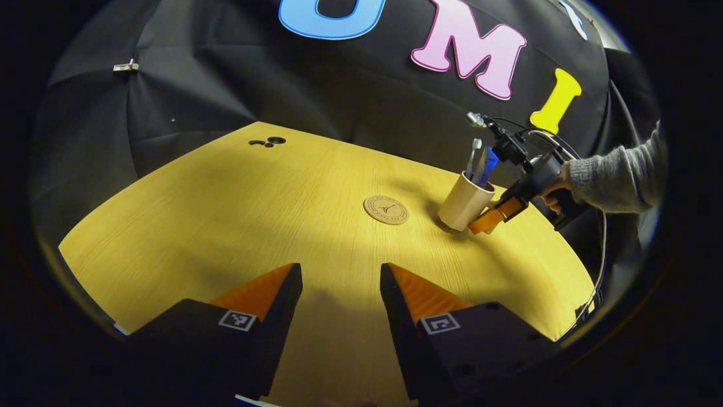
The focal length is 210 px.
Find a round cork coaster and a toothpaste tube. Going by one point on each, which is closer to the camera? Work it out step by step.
Round cork coaster: at (386, 209), depth ≈ 41.2 cm
Toothpaste tube: at (488, 168), depth ≈ 33.8 cm
Depths: 33.8 < 41.2
Answer: toothpaste tube
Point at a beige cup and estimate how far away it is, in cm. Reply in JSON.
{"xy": [463, 202], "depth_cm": 36.0}
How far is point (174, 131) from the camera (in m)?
0.50
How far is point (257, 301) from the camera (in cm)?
8.9
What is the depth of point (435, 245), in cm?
34.6
